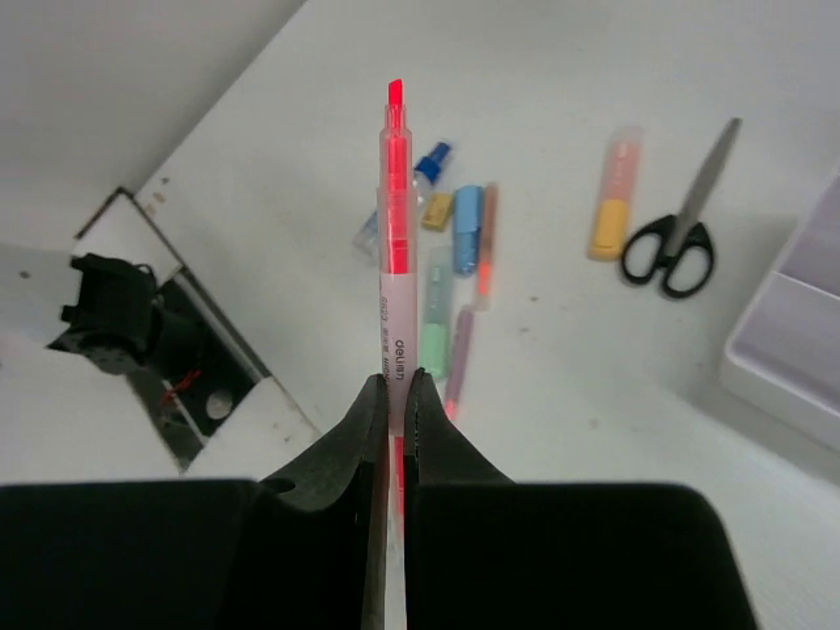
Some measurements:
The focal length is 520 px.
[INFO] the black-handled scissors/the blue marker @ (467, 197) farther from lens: the blue marker
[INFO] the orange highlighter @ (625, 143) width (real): 25 millimetres
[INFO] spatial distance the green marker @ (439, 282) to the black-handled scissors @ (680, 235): 190 millimetres
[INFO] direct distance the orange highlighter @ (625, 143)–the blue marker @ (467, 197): 138 millimetres
